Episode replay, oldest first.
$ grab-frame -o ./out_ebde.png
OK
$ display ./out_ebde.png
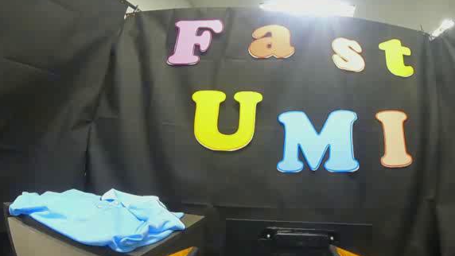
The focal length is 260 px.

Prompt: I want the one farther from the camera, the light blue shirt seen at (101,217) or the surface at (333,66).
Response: The surface at (333,66)

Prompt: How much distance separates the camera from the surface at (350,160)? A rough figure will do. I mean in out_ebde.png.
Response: 102 cm

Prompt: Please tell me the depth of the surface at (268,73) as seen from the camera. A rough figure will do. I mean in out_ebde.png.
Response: 123 cm

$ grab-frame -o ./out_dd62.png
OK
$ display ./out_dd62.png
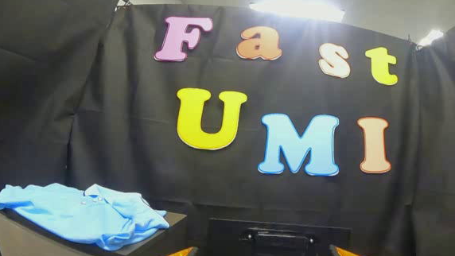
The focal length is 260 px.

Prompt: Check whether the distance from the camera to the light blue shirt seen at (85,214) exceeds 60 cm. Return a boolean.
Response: False

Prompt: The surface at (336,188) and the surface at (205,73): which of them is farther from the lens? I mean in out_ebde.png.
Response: The surface at (205,73)

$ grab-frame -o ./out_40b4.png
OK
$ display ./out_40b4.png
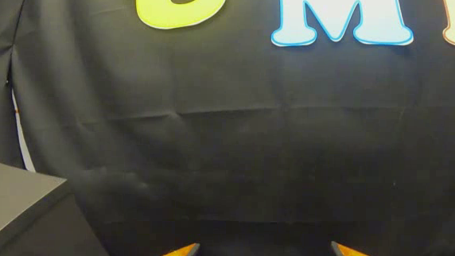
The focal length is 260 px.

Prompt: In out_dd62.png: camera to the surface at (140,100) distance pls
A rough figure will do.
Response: 118 cm

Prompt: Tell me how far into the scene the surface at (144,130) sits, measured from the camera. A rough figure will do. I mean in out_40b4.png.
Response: 76 cm

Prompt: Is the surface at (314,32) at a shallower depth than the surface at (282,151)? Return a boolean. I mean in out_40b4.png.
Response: True

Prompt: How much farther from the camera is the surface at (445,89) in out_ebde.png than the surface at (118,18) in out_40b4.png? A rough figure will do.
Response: 24 cm

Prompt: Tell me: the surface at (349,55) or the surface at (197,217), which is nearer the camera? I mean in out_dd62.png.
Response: The surface at (197,217)

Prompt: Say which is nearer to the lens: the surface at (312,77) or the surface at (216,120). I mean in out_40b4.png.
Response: The surface at (312,77)

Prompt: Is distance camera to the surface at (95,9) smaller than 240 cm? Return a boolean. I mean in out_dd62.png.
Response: True

